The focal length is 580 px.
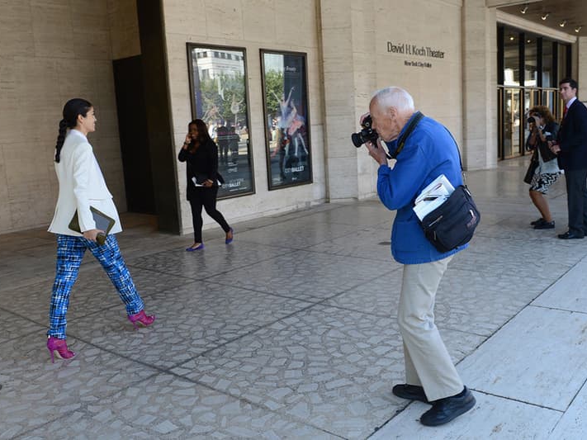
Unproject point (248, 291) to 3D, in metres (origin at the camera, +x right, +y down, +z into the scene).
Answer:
(-0.45, 0.72, 5.83)

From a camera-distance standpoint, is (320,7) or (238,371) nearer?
(238,371)

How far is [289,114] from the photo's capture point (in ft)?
35.4

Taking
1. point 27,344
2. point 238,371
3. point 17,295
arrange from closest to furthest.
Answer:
point 238,371 → point 27,344 → point 17,295

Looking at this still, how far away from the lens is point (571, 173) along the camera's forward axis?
7.27m

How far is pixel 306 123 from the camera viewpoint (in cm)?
1121

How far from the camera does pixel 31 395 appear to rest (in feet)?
12.4

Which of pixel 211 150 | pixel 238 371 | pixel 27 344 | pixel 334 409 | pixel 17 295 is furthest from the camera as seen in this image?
pixel 211 150

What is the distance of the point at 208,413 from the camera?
3401mm

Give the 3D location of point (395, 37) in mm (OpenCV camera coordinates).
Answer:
(2449, -4365, 13915)

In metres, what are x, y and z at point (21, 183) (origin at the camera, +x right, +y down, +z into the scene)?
(-4.80, -0.64, 10.22)

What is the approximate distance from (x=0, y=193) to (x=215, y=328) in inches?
271

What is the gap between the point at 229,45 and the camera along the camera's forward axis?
9.49m

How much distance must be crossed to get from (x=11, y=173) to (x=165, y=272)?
4944mm

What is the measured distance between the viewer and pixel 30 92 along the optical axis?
1026cm

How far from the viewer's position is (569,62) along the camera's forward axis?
2531 centimetres

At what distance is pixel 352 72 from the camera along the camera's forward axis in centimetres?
1127

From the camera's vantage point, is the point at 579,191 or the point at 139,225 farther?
the point at 139,225

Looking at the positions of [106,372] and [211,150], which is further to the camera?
[211,150]

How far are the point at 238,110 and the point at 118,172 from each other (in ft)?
11.5

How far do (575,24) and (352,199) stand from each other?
15.0 metres

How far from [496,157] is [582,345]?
1436 cm

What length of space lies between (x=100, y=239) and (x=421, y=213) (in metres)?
2.40
